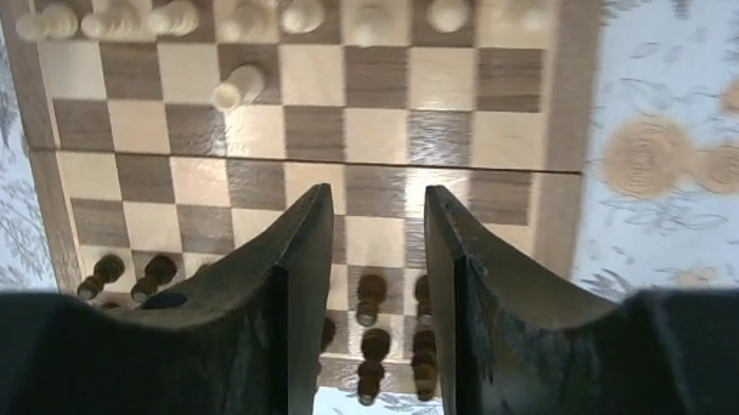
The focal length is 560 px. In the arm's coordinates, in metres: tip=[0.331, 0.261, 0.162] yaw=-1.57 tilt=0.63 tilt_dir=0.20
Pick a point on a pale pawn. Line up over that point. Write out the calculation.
Pale pawn: at (176, 19)
Going straight down, the gripper lands at: (414, 105)
Error right in the picture ~ -0.103 m
Error up in the picture ~ 0.042 m
Picture right, in the arm's axes = (cos(yaw), sin(yaw)) = (cos(-1.57), sin(-1.57)) = (0.001, -1.000)
Picture up, in the arm's axes = (-sin(yaw), cos(yaw)) = (1.000, 0.001)
Move = error right * picture right + error up * picture up = -0.103 * (0.001, -1.000) + 0.042 * (1.000, 0.001) = (0.042, 0.103) m
Goal = tip + move = (0.331, 0.261) + (0.042, 0.103) = (0.373, 0.364) m
Distance to move = sqrt(0.042**2 + 0.103**2) = 0.111 m
Lined up already (within 0.02 m)? 0.111 >= 0.02, so no
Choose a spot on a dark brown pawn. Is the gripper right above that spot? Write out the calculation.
Dark brown pawn: at (161, 269)
Going straight down, the gripper lands at: (414, 105)
Error right in the picture ~ -0.138 m
Error up in the picture ~ -0.094 m
Picture right, in the arm's axes = (cos(yaw), sin(yaw)) = (cos(-1.57), sin(-1.57)) = (0.001, -1.000)
Picture up, in the arm's axes = (-sin(yaw), cos(yaw)) = (1.000, 0.001)
Move = error right * picture right + error up * picture up = -0.138 * (0.001, -1.000) + (-0.094) * (1.000, 0.001) = (-0.094, 0.138) m
Goal = tip + move = (0.331, 0.261) + (-0.094, 0.138) = (0.237, 0.399) m
Distance to move = sqrt((-0.094)**2 + 0.138**2) = 0.167 m
Lined up (within 0.02 m)? 0.167 >= 0.02, so no
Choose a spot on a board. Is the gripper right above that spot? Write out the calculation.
Board: at (476, 109)
Going straight down, the gripper lands at: (414, 105)
Error right in the picture ~ 0.029 m
Error up in the picture ~ -0.001 m
Picture right, in the arm's axes = (cos(yaw), sin(yaw)) = (cos(-1.57), sin(-1.57)) = (0.001, -1.000)
Picture up, in the arm's axes = (-sin(yaw), cos(yaw)) = (1.000, 0.001)
Move = error right * picture right + error up * picture up = 0.029 * (0.001, -1.000) + (-0.001) * (1.000, 0.001) = (-0.001, -0.029) m
Goal = tip + move = (0.331, 0.261) + (-0.001, -0.029) = (0.330, 0.232) m
Distance to move = sqrt((-0.001)**2 + (-0.029)**2) = 0.029 m
Lined up (within 0.02 m)? 0.029 >= 0.02, so no
